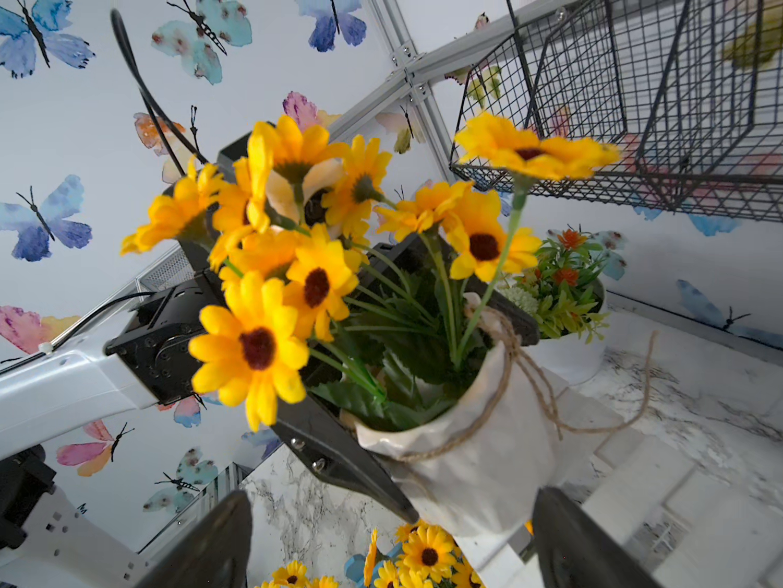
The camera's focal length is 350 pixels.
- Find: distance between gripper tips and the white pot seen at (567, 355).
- 41.7cm
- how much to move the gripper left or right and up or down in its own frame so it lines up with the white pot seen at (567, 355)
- right by 22.8cm / down by 15.6cm
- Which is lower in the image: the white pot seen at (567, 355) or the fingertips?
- the fingertips
